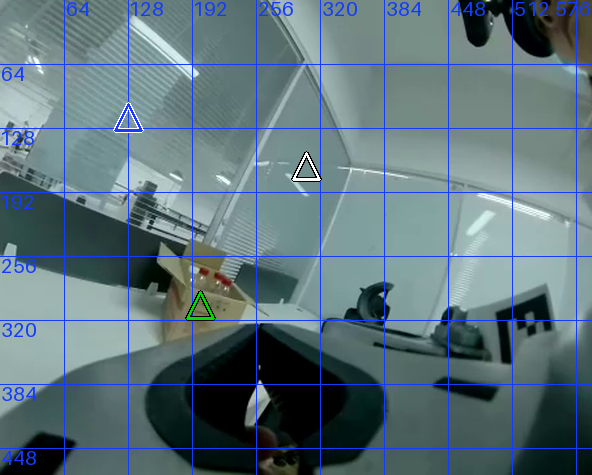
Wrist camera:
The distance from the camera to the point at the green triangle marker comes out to 46.8 cm.
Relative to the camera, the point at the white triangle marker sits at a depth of 143.1 cm.
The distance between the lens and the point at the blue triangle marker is 46.0 cm.
